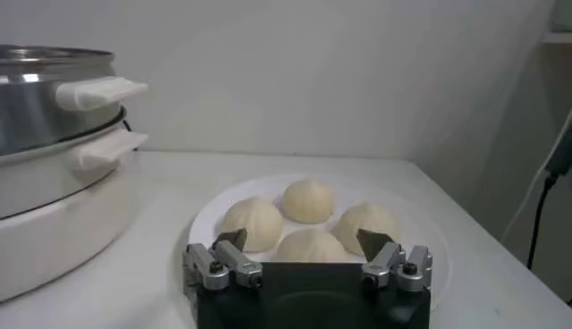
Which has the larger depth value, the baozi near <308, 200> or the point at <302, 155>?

point at <302, 155>

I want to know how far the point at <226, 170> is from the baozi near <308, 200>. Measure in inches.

9.2

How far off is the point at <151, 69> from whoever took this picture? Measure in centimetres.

58.0

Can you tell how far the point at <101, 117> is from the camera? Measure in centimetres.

32.4

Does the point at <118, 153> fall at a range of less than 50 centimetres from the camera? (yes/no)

yes

